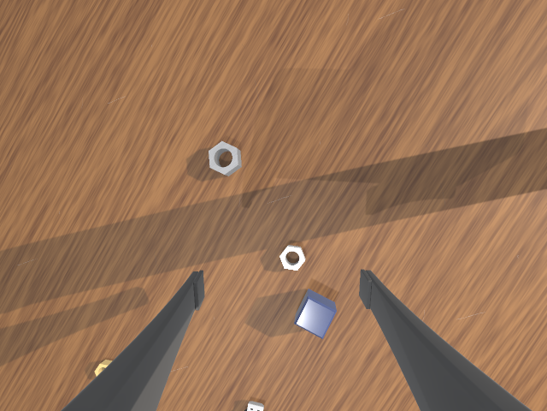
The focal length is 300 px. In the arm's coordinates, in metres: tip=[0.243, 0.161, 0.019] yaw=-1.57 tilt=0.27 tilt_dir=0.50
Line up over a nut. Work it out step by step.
Nut: pixel (291, 265)
Going straight down, the gripper lands at: (293, 255)
Error right in the image ≈ -0.001 m
Error up in the image ≈ -0.007 m
Image right, in the arm's axes = (cos(yaw), sin(yaw)) = (cos(-1.57), sin(-1.57)) = (0.001, -1.000)
Image up, in the arm's axes = (-sin(yaw), cos(yaw)) = (1.000, 0.001)
Move = error right × image right + error up × image up = -0.001 × (0.001, -1.000) + (-0.007) × (1.000, 0.001) = (-0.007, 0.001) m
New position = tip + move = (0.243, 0.161) + (-0.007, 0.001) = (0.236, 0.162) m
Distance to move = √((-0.007)² + 0.001²) = 0.007 m
Lined up before moving (within 0.02 m)? 0.007 < 0.02, so yes
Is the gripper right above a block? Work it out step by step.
Block: pixel (315, 313)
Going straight down, the gripper lands at: (293, 255)
Error right in the image ≈ 0.019 m
Error up in the image ≈ -0.043 m
Image right, in the arm's axes = (cos(yaw), sin(yaw)) = (cos(-1.57), sin(-1.57)) = (0.001, -1.000)
Image up, in the arm's axes = (-sin(yaw), cos(yaw)) = (1.000, 0.001)
Move = error right × image right + error up × image up = 0.019 × (0.001, -1.000) + (-0.043) × (1.000, 0.001) = (-0.043, -0.019) m
New position = tip + move = (0.243, 0.161) + (-0.043, -0.019) = (0.200, 0.142) m
Distance to move = √((-0.043)² + (-0.019)²) = 0.047 m
Lined up (within 0.02 m)? 0.047 ≥ 0.02, so no
